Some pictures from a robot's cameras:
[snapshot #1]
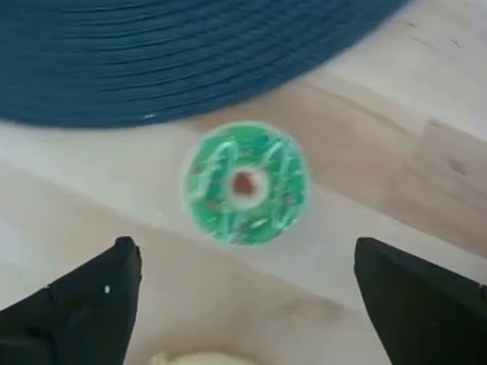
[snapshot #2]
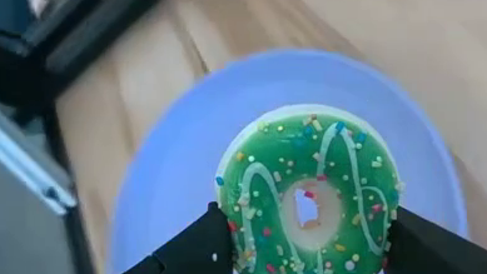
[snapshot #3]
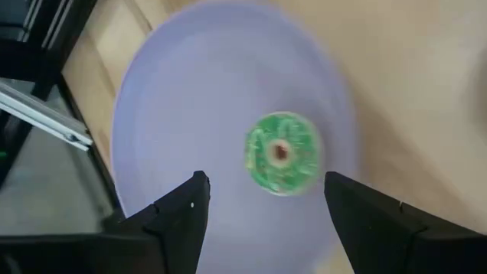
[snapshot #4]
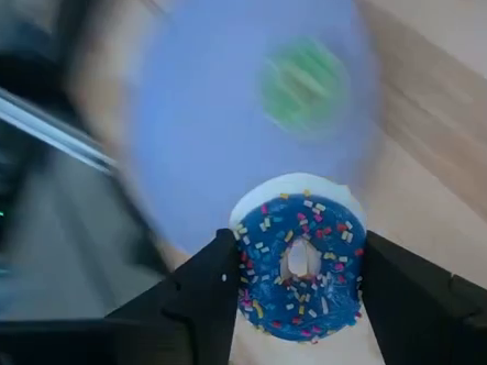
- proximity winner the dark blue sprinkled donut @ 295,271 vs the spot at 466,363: The spot at 466,363.
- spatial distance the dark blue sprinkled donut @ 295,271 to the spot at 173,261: 20.8cm.
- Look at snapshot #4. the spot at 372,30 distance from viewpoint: 18.5cm.
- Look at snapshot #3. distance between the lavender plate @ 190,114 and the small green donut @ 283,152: 8.4cm.
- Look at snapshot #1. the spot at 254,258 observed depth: 15.6cm.
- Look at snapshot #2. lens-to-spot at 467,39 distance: 19.8cm.
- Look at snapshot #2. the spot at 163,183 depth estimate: 25.1cm.
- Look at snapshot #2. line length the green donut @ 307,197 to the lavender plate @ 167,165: 17.0cm.
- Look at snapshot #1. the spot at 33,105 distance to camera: 14.0cm.
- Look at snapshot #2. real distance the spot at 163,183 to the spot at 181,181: 1.2cm.
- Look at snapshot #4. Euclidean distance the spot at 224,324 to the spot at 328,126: 13.0cm.
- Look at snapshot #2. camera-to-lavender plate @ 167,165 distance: 25.3cm.
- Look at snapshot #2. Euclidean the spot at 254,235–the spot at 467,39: 16.8cm.
